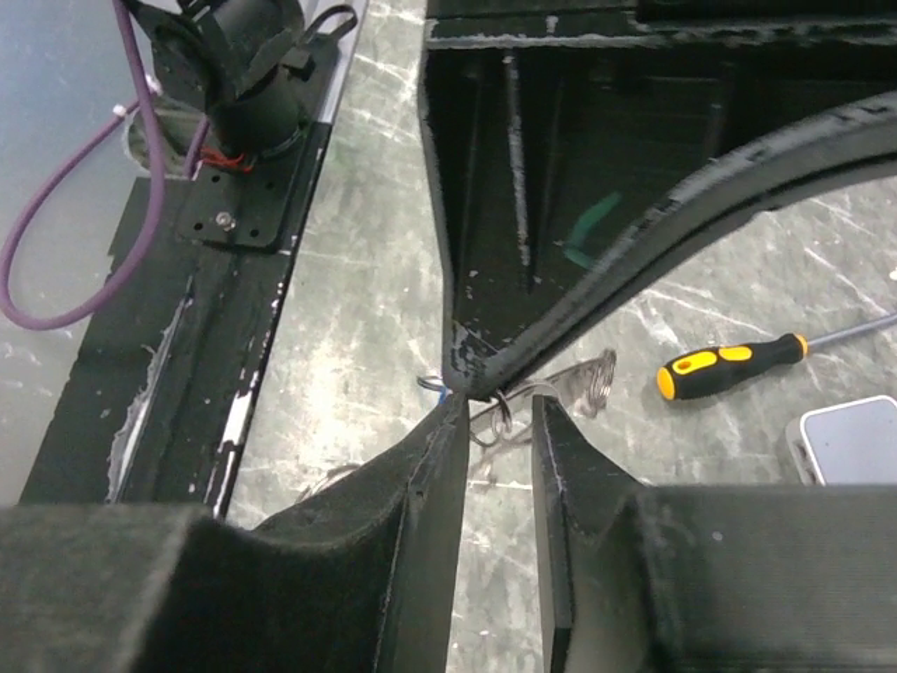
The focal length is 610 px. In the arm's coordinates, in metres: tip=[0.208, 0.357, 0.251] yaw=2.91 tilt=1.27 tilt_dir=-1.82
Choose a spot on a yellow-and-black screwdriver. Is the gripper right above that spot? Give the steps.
Yellow-and-black screwdriver: at (708, 370)
Where the gripper would land: (498, 519)
Offset right in the image: about 0.130 m
Offset up in the image: about 0.086 m
Image right, in the arm's axes = (cos(yaw), sin(yaw)) = (cos(2.91), sin(2.91)) = (-0.973, 0.230)
Image up, in the arm's axes = (-sin(yaw), cos(yaw)) = (-0.230, -0.973)
Move = offset right * image right + offset up * image up = 0.130 * (-0.973, 0.230) + 0.086 * (-0.230, -0.973) = (-0.146, -0.054) m
Target = tip + move = (0.208, 0.357) + (-0.146, -0.054) = (0.062, 0.303) m
Length of the move = sqrt((-0.146)^2 + (-0.054)^2) = 0.156 m
Lined up (within 0.02 m)? 0.156 >= 0.02, so no
